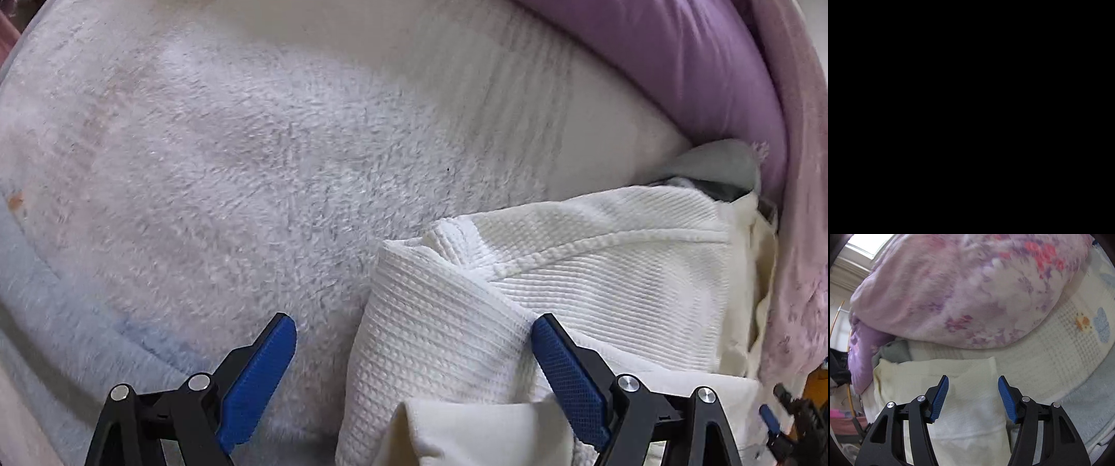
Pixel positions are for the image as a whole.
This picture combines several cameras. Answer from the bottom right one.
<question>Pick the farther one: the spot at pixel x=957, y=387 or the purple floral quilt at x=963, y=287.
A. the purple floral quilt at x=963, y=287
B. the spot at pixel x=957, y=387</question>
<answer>B. the spot at pixel x=957, y=387</answer>
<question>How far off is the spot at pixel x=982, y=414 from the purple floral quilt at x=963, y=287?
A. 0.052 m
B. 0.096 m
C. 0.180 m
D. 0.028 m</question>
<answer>C. 0.180 m</answer>
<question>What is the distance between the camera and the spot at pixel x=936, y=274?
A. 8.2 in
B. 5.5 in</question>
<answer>B. 5.5 in</answer>
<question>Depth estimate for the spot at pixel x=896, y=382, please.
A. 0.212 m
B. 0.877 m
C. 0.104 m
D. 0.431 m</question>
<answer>A. 0.212 m</answer>
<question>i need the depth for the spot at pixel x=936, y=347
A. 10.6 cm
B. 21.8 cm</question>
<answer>B. 21.8 cm</answer>
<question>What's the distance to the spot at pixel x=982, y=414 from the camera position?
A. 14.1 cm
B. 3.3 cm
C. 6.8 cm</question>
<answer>A. 14.1 cm</answer>
